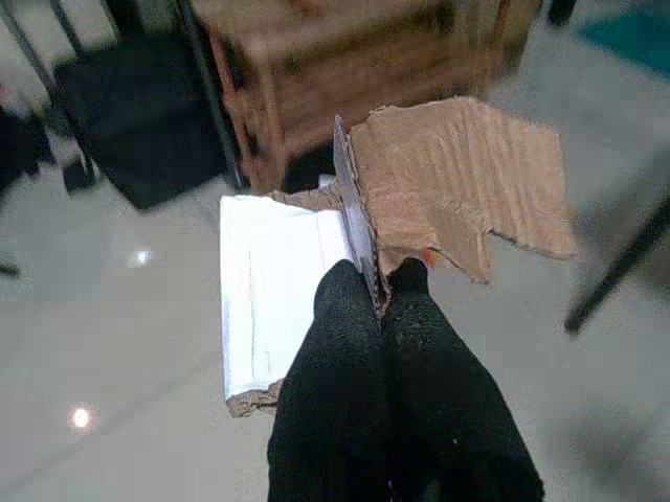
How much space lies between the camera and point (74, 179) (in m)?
1.083

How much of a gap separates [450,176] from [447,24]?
0.975 metres

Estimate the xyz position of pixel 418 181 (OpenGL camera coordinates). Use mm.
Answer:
(23, 19, -118)

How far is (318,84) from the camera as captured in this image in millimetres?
862

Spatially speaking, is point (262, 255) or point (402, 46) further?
point (402, 46)

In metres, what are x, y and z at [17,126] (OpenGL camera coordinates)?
(-0.824, 0.325, -1.105)

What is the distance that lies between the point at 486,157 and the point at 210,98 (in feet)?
2.652

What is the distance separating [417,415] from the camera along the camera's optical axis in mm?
60

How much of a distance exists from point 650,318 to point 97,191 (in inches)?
50.75

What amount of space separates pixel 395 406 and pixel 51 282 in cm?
106.1

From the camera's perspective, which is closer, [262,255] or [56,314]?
[262,255]

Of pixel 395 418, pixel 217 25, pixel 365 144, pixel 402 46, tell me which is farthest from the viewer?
pixel 402 46

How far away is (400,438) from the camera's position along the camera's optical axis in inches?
2.41

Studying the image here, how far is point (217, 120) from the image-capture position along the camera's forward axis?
2.858 feet

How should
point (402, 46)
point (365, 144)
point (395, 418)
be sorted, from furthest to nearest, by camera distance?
point (402, 46) > point (365, 144) > point (395, 418)

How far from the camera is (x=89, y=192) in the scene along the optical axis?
110.3cm

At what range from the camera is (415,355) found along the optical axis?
0.066m

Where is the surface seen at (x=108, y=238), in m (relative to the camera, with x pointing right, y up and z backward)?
(-0.526, 0.028, -0.988)

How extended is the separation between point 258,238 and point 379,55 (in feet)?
2.886

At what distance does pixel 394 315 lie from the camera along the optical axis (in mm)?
74

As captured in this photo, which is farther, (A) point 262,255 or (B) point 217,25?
(B) point 217,25

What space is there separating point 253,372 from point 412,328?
0.210 ft

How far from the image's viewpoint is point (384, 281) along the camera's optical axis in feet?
0.271
